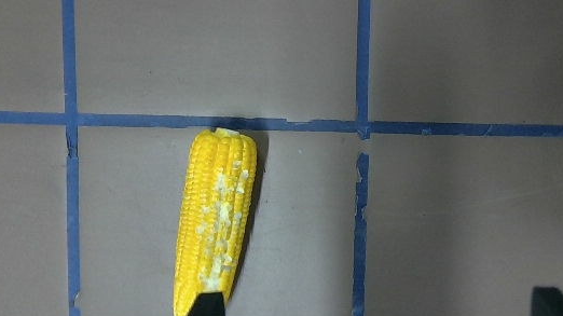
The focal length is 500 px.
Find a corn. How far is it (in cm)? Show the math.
Position in the image: (220, 174)
Edges: (179, 224), (243, 234)
Size in pixels = sqrt((243 - 179)^2 + (234 - 224)^2) = 65 px
Real size ≈ 4.5 cm
Depth = focal length * real size / size in pixels = 500 * 4.5 / 65 = 34.6 cm
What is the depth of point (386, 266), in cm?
38.2
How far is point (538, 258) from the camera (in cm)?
38.0
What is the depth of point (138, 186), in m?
0.38
